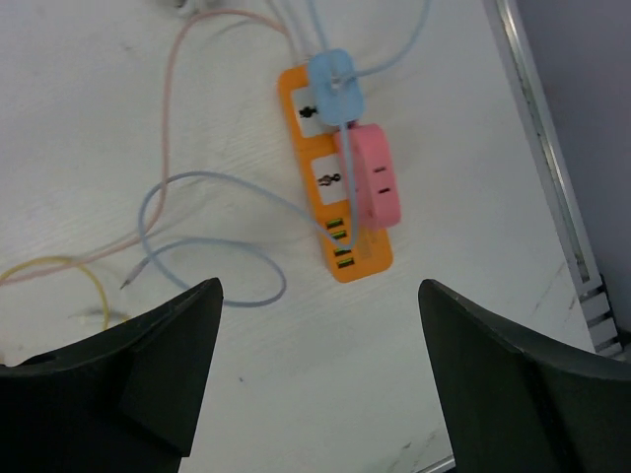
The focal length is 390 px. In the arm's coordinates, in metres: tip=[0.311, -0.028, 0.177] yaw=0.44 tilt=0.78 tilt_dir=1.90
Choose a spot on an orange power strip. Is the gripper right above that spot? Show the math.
Orange power strip: pixel (369, 258)
Where the gripper would land: (300, 242)
Offset right in the image ≈ 0.051 m
Offset up in the image ≈ -0.010 m
Image right, in the arm's axes = (cos(yaw), sin(yaw)) = (cos(0.44), sin(0.44)) = (0.905, 0.426)
Image up, in the arm's axes = (-sin(yaw), cos(yaw)) = (-0.426, 0.905)
Move = offset right * image right + offset up * image up = 0.051 * (0.905, 0.426) + (-0.010) * (-0.426, 0.905) = (0.050, 0.013) m
Target = tip + move = (0.311, -0.028) + (0.050, 0.013) = (0.361, -0.015) m
Length of the move = sqrt(0.050^2 + 0.013^2) = 0.052 m
Lined up (within 0.02 m)? 0.052 >= 0.02, so no
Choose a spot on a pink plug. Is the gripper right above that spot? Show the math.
Pink plug: pixel (376, 181)
Where the gripper would land: (300, 242)
Offset right in the image ≈ 0.041 m
Offset up in the image ≈ 0.045 m
Image right, in the arm's axes = (cos(yaw), sin(yaw)) = (cos(0.44), sin(0.44)) = (0.905, 0.426)
Image up, in the arm's axes = (-sin(yaw), cos(yaw)) = (-0.426, 0.905)
Move = offset right * image right + offset up * image up = 0.041 * (0.905, 0.426) + 0.045 * (-0.426, 0.905) = (0.018, 0.058) m
Target = tip + move = (0.311, -0.028) + (0.018, 0.058) = (0.329, 0.030) m
Length of the move = sqrt(0.018^2 + 0.058^2) = 0.061 m
Lined up (within 0.02 m)? 0.061 >= 0.02, so no
